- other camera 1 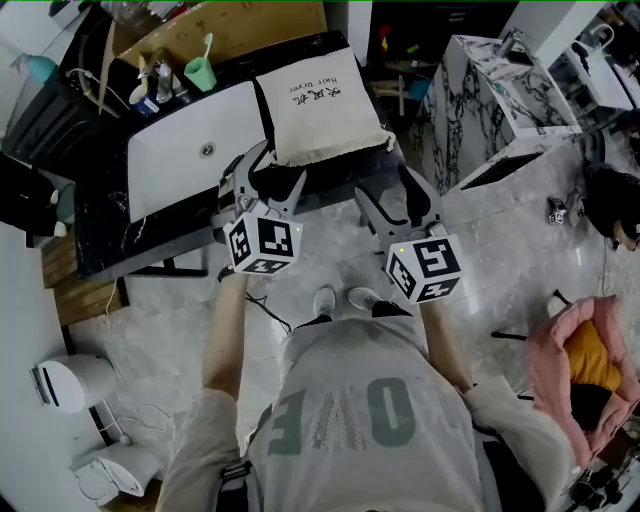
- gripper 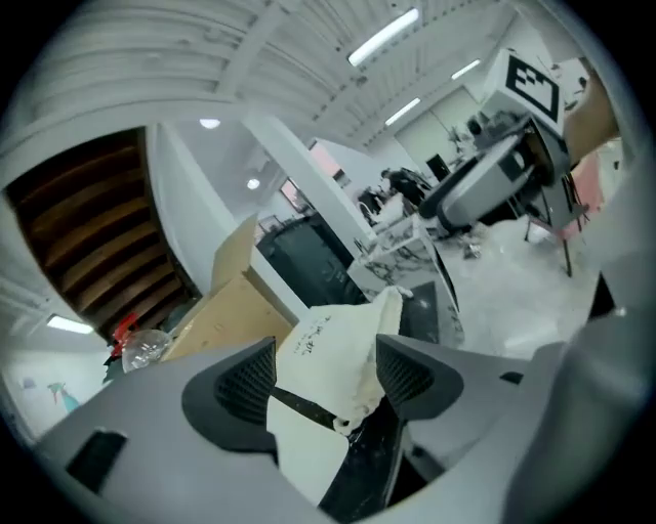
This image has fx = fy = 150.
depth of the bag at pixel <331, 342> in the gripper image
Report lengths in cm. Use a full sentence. The camera sees the bag at pixel <331, 342> in the gripper image at a depth of 25.1cm.
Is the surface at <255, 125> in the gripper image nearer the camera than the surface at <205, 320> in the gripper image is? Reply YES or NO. NO.
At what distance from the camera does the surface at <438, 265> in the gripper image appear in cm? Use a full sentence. The distance between the lens and the surface at <438, 265> in the gripper image is 69.6cm.
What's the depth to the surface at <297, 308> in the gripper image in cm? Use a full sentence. The camera's distance to the surface at <297, 308> in the gripper image comes out to 84.5cm.
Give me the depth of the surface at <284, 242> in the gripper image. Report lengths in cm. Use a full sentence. The distance between the lens and the surface at <284, 242> in the gripper image is 104.2cm.
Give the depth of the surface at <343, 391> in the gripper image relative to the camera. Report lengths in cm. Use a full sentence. The distance between the lens and the surface at <343, 391> in the gripper image is 16.3cm.
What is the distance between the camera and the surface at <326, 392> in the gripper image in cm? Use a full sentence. The surface at <326, 392> in the gripper image appears at a camera distance of 17.4cm.
